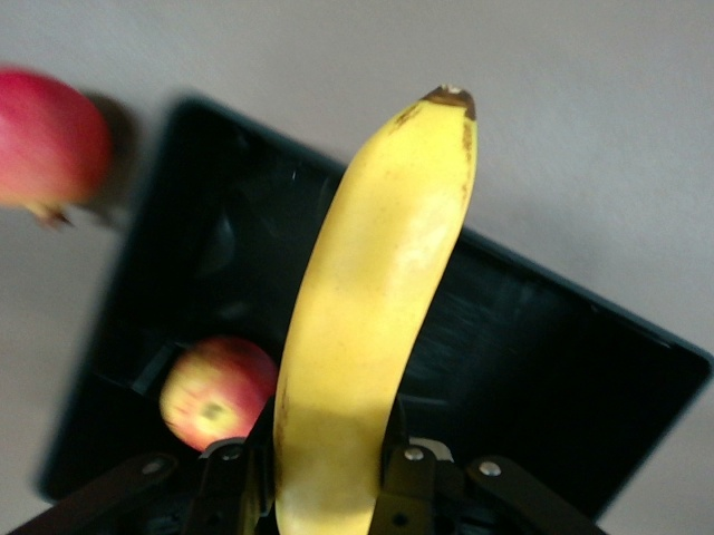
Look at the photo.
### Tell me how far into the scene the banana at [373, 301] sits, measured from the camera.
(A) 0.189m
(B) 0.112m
B

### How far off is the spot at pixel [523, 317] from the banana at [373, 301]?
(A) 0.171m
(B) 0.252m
B

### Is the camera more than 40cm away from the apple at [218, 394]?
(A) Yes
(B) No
B

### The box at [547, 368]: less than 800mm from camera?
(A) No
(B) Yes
B

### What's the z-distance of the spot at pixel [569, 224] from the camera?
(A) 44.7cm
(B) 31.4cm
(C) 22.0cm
B

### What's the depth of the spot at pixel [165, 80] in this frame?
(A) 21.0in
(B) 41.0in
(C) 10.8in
C

